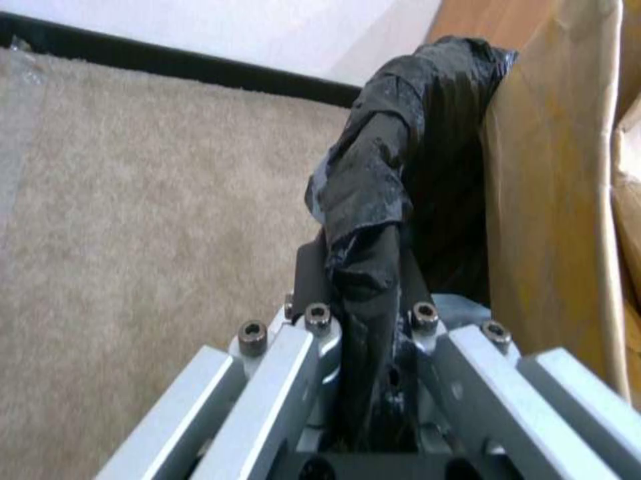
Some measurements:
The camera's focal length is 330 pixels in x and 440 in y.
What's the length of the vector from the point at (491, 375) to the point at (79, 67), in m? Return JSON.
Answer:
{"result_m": 0.793}
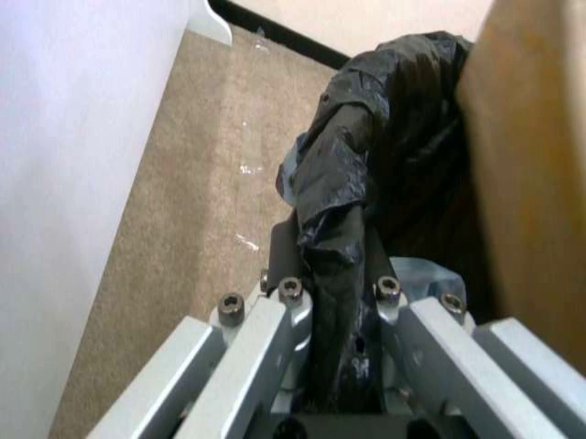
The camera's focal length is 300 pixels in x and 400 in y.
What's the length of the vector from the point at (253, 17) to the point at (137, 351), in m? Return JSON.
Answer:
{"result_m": 0.835}
